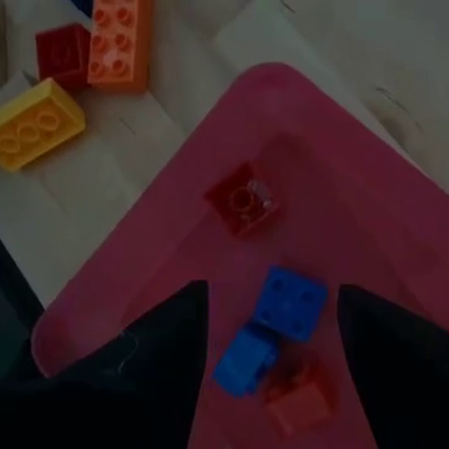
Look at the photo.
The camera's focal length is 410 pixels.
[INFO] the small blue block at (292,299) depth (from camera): 214 millimetres
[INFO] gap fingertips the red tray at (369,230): 135 millimetres
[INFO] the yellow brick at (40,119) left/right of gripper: Left
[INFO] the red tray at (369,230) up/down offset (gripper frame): Down 26 millimetres
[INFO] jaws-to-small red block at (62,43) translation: Left 123 millimetres, up 75 millimetres, forward 183 millimetres
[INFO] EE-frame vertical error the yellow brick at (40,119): Up 30 millimetres
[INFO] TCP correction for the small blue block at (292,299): Right 17 millimetres, down 56 millimetres
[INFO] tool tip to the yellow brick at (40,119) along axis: 164 millimetres
